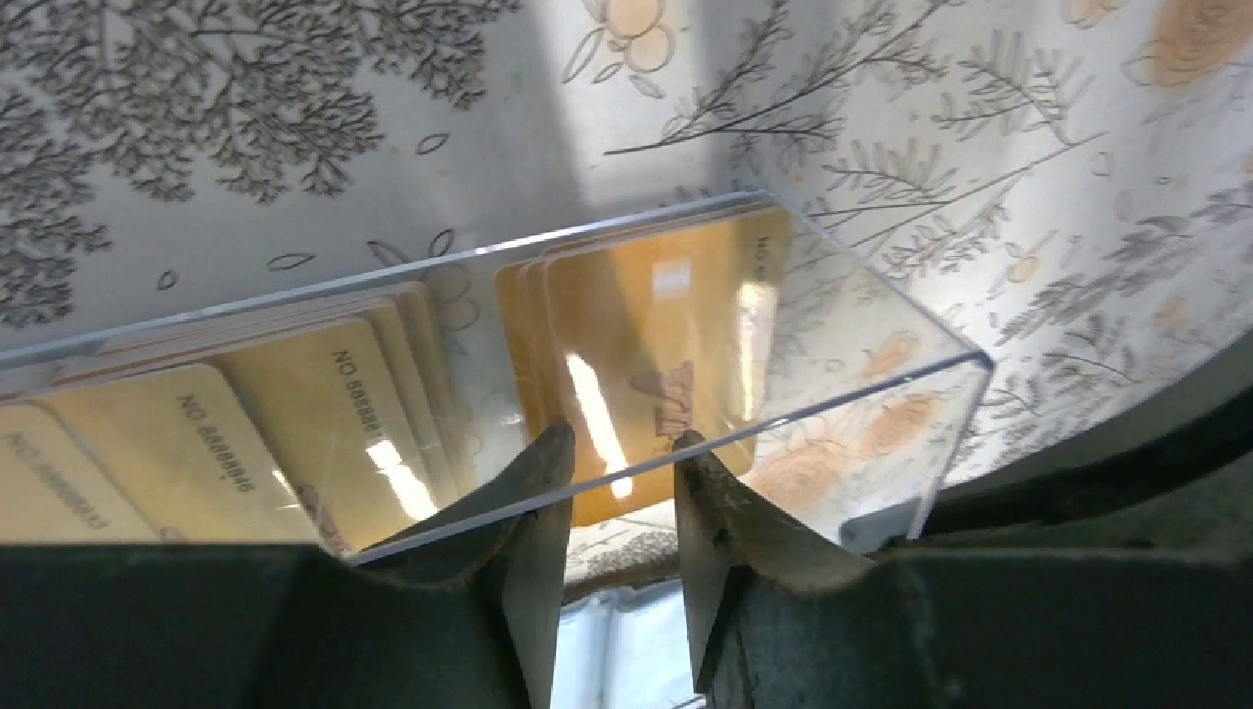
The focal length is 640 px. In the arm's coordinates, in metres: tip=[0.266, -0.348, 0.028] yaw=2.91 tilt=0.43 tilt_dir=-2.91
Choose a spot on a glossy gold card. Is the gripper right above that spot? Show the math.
Glossy gold card: pixel (163, 424)
Spot straight below the gripper: (602, 409)
Gap right in the picture ≈ -0.084 m
Gap up in the picture ≈ 0.029 m, after correcting for the viewing angle (in raw pixels, the point is below the landing spot)
Picture right, in the arm's axes = (cos(yaw), sin(yaw)) = (cos(2.91), sin(2.91)) = (-0.973, 0.230)
Picture up, in the arm's axes = (-sin(yaw), cos(yaw)) = (-0.230, -0.973)
Move = gap right · picture right + gap up · picture up = -0.084 · (-0.973, 0.230) + 0.029 · (-0.230, -0.973) = (0.075, -0.048) m
Goal = tip + move = (0.266, -0.348) + (0.075, -0.048) = (0.341, -0.396) m
Length of the move = √(0.075² + (-0.048)²) = 0.089 m
Lined up (within 0.02 m)? 0.089 ≥ 0.02, so no
